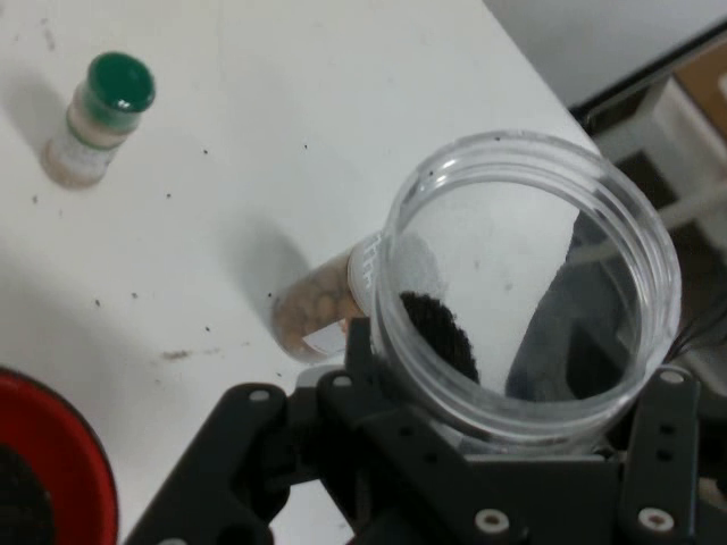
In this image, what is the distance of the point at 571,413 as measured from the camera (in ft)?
0.45

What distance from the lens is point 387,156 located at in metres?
0.63

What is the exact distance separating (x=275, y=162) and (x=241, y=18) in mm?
132

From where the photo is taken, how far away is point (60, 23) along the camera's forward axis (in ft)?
1.58

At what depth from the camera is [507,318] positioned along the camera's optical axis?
185mm

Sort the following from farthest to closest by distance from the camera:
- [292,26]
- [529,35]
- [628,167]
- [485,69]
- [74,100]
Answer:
[628,167] > [529,35] > [485,69] > [292,26] > [74,100]

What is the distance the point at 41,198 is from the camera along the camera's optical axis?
43.6 centimetres

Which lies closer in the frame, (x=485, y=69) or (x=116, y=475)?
(x=116, y=475)

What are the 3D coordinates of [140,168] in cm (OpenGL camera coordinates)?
(-15.7, 7.2, -48.3)

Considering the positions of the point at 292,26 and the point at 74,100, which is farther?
the point at 292,26

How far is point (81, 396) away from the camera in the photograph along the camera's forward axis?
0.41 m

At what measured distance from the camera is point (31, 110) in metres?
0.45

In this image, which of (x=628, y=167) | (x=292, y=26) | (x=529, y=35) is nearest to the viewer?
(x=292, y=26)

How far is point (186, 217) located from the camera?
19.35 inches

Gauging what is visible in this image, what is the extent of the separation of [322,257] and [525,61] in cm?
43.0

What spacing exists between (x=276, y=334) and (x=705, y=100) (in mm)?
1067

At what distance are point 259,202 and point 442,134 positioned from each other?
9.49 inches

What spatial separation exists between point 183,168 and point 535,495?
1.440 feet

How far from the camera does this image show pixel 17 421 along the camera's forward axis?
35.4cm

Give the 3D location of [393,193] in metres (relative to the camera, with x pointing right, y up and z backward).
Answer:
(0.026, 0.071, -0.623)

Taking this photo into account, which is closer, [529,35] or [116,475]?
[116,475]

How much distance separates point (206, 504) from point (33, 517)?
0.31 meters

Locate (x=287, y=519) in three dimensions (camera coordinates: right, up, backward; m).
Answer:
(-0.051, -0.166, -0.461)
